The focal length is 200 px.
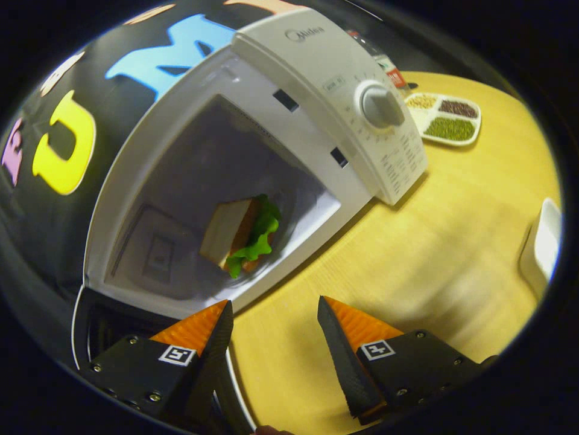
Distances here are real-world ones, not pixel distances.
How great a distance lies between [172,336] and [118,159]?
14.1 centimetres

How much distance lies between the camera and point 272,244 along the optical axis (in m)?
0.25

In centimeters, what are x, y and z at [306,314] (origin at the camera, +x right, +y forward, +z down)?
(2.3, 21.0, 13.5)

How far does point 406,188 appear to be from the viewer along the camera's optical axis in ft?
0.62

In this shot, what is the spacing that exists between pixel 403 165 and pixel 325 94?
4.62 inches

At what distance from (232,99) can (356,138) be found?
0.320 feet

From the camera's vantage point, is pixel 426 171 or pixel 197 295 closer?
pixel 426 171

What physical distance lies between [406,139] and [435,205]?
92 millimetres

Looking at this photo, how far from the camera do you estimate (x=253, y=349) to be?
21.7 centimetres

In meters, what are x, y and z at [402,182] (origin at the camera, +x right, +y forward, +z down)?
(0.125, 0.182, -0.043)

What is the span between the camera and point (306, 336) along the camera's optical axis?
0.19 meters

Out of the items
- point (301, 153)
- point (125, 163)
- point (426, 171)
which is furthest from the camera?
point (426, 171)

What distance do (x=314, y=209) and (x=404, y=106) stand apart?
170 mm

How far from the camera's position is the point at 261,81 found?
100 millimetres

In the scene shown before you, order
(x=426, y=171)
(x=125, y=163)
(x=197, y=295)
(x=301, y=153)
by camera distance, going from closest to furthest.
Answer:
(x=125, y=163) → (x=301, y=153) → (x=426, y=171) → (x=197, y=295)

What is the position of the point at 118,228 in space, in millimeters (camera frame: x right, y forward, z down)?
(-151, 120, 10)

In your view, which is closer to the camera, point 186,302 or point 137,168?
point 137,168

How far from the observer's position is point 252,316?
258 millimetres

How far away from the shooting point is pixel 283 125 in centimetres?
13.1

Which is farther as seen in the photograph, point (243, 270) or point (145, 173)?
point (243, 270)

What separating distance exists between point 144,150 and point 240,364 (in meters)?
0.34

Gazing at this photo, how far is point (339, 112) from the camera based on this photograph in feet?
0.38

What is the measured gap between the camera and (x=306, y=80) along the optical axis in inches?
3.71
